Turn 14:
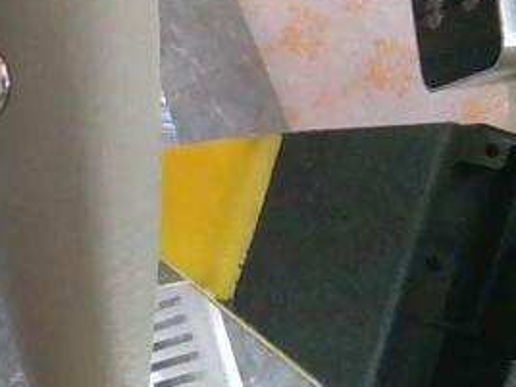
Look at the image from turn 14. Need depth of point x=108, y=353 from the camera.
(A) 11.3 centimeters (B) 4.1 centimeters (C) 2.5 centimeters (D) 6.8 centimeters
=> D
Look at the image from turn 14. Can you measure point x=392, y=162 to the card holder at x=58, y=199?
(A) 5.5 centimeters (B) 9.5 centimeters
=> B
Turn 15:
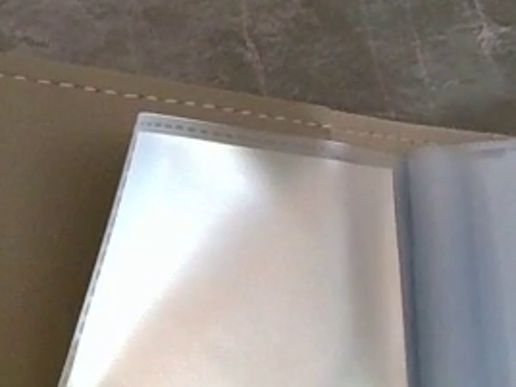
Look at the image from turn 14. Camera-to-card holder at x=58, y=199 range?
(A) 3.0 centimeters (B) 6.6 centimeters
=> B
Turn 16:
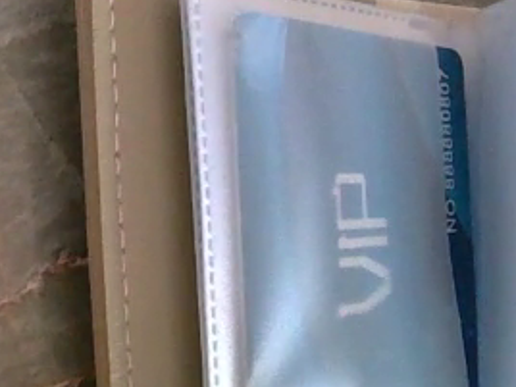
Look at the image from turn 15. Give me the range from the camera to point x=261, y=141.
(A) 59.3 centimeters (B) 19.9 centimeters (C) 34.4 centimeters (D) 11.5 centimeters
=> D
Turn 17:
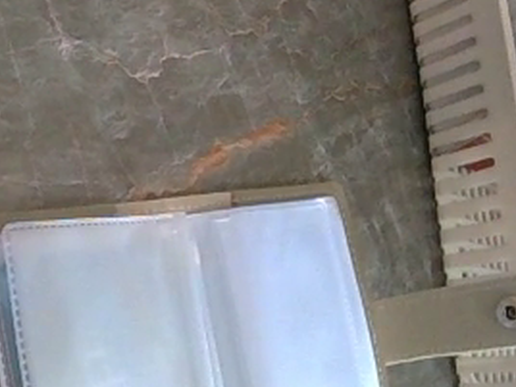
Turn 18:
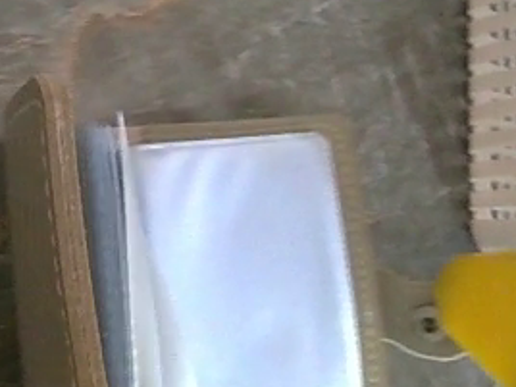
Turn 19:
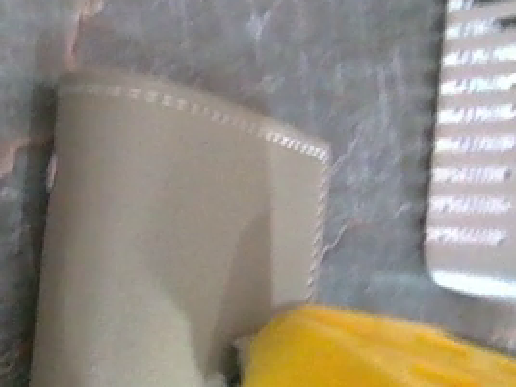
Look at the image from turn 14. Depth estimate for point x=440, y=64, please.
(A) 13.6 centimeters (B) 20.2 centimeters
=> B
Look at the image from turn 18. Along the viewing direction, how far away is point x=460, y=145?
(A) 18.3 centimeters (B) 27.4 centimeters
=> B
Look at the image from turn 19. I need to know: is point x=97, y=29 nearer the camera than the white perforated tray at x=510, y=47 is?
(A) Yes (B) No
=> A
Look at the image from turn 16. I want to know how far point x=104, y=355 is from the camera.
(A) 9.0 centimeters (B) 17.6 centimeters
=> A
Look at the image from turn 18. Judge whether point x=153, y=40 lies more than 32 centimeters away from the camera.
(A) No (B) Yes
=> A
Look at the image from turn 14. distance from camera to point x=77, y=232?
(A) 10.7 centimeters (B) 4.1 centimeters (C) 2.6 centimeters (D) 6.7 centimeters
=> D
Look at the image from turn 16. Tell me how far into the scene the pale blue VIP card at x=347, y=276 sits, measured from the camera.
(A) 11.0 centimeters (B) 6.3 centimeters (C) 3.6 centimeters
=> A
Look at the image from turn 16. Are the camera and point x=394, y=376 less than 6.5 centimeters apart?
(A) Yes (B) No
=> B
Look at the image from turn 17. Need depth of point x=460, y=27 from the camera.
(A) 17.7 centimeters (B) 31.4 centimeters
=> B
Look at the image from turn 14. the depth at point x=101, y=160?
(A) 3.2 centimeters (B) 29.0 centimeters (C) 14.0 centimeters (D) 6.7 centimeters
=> D
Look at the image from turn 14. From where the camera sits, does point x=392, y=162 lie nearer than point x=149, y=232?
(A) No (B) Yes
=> A
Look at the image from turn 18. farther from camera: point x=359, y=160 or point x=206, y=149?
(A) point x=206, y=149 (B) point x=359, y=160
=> B
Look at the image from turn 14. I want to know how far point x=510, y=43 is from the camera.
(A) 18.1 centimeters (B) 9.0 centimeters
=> A
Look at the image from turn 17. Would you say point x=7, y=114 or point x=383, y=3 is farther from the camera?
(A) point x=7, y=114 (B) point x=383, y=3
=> B
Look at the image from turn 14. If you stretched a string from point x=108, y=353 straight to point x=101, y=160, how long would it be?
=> 1.8 centimeters
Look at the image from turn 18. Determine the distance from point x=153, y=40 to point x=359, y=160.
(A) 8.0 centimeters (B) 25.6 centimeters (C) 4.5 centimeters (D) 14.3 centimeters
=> A
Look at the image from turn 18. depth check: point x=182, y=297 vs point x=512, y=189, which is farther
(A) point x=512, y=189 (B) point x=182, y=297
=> A
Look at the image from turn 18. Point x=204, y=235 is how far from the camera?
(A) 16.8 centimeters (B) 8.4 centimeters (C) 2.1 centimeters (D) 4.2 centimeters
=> A
